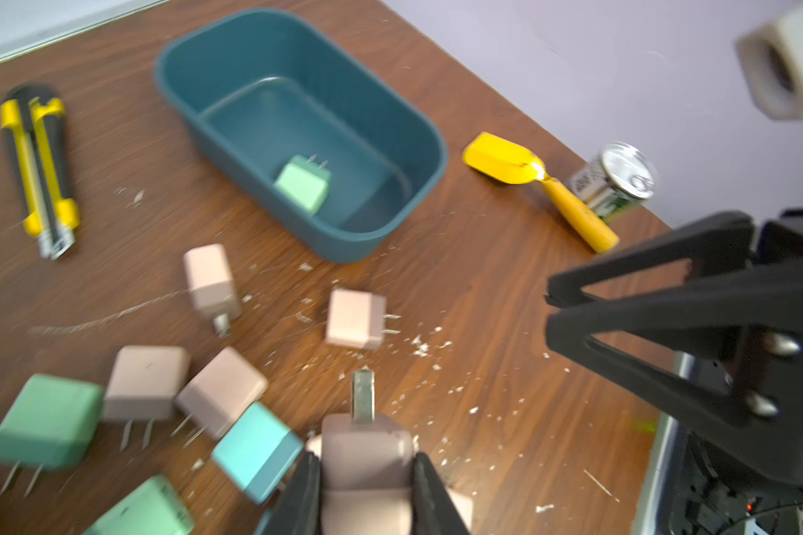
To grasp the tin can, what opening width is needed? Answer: About 9.2 cm.
